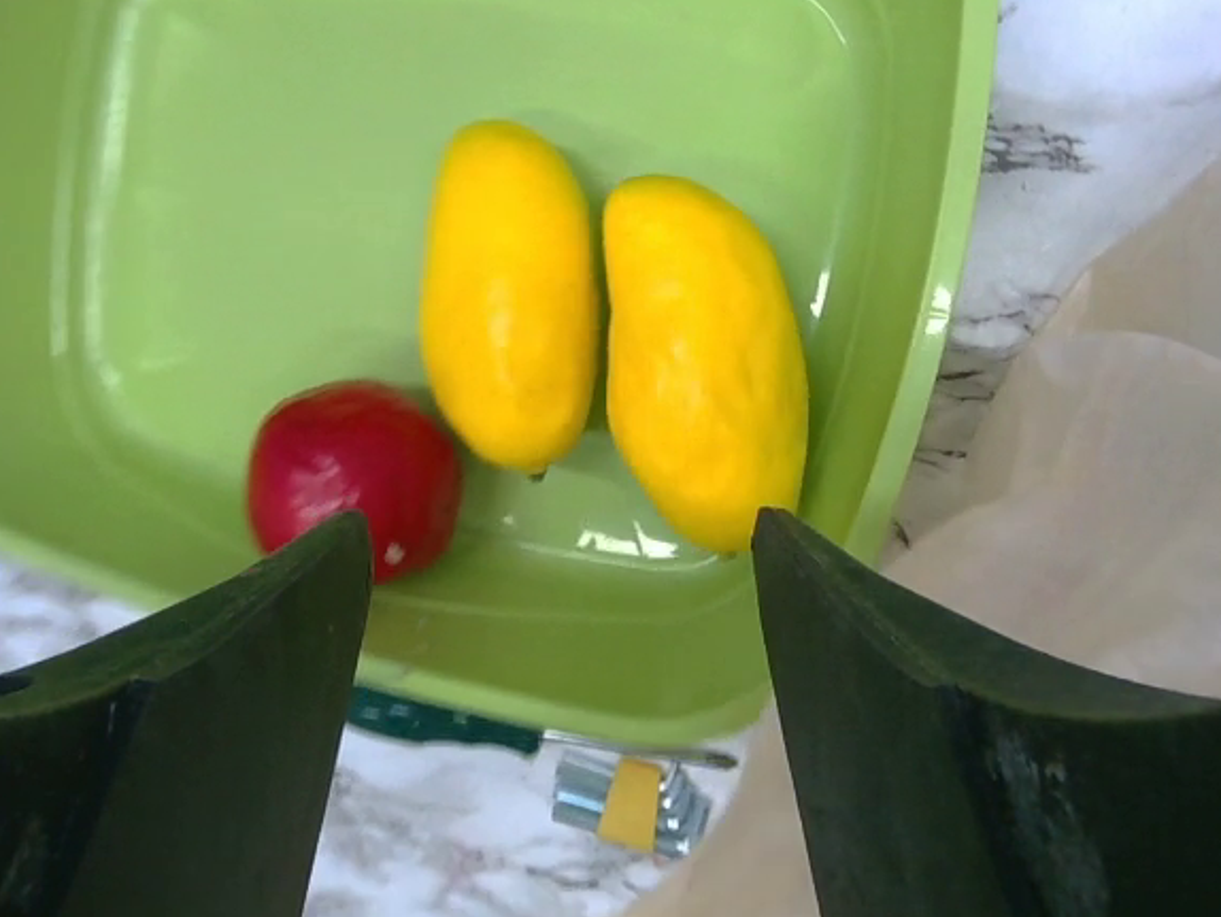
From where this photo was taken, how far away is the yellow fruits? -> Approx. 26.4 centimeters.
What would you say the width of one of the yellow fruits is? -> Approx. 5.9 centimeters.
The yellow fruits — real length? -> Approx. 11.3 centimeters.
